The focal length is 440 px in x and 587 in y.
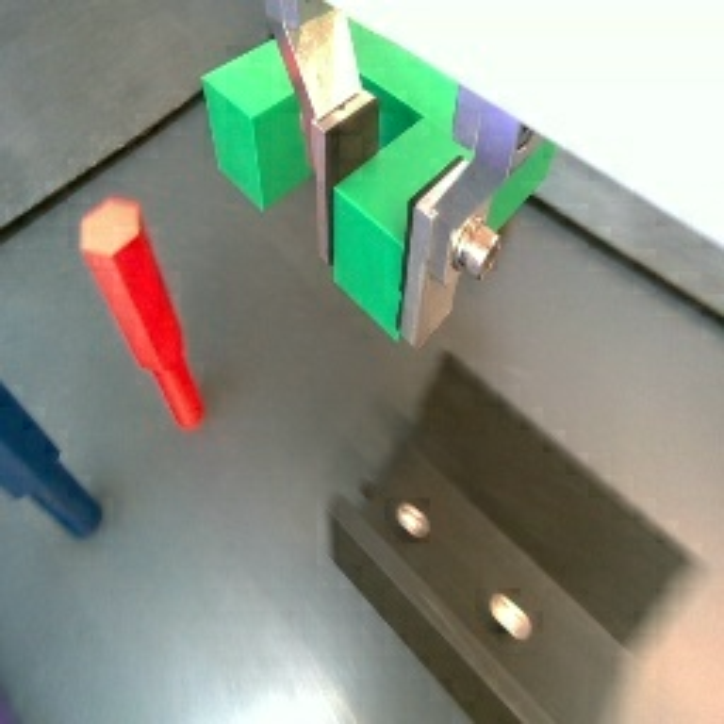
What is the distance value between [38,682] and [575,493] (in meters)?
0.23

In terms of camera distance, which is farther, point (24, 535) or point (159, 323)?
point (24, 535)

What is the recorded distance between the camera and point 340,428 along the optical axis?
0.24 metres

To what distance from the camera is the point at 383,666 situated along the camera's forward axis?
0.19 m

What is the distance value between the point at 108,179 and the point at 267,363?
179 mm

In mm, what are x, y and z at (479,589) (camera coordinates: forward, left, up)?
(195, -56, -75)

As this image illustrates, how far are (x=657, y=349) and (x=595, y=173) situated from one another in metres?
0.10

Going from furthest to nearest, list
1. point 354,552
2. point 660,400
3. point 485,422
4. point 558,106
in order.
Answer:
1. point 660,400
2. point 485,422
3. point 354,552
4. point 558,106

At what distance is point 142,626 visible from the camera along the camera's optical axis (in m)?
0.19

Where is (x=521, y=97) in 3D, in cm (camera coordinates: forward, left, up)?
(7.1, -2.7, 3.2)

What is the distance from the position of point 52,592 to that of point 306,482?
0.12 metres

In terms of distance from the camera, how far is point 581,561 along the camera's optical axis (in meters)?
0.19

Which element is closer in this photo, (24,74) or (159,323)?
(159,323)

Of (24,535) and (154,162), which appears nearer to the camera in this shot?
(24,535)

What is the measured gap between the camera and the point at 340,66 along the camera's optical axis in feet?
0.44

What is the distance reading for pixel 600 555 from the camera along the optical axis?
0.19 metres

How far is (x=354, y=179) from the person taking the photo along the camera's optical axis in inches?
5.67

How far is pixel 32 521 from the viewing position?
0.697 feet

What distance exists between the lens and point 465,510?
0.694ft

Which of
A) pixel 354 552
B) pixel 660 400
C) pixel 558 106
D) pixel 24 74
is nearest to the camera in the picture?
pixel 558 106

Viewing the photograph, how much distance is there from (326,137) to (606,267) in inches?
9.31

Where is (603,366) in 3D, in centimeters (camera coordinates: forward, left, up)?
(25.8, -14.7, 0.0)

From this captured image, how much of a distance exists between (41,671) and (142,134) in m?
0.28
